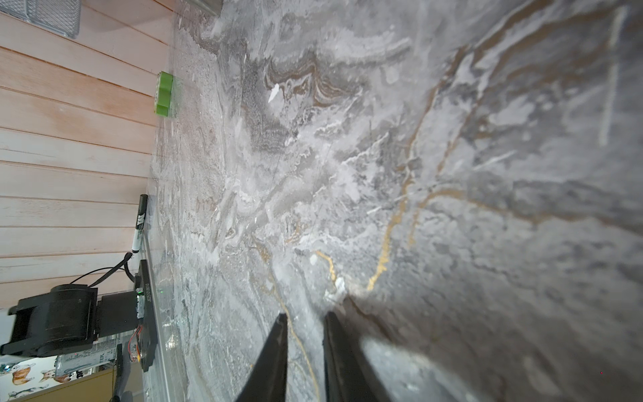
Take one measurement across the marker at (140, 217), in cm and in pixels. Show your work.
Real span: about 14.5 cm
Opposite edges: (135, 253), (144, 194)
Apparent span = sqrt((144 - 135)^2 + (253 - 194)^2) = 60 px
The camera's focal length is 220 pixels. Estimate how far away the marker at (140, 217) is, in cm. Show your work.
Depth = focal length * real span / apparent span = 220 * 14.5 / 60 = 53.2 cm
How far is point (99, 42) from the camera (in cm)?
47.5
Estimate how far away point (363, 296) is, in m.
0.088
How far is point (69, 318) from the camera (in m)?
0.326
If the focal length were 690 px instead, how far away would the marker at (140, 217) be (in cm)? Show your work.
Depth = focal length * real span / apparent span = 690 * 14.5 / 60 = 166.8 cm
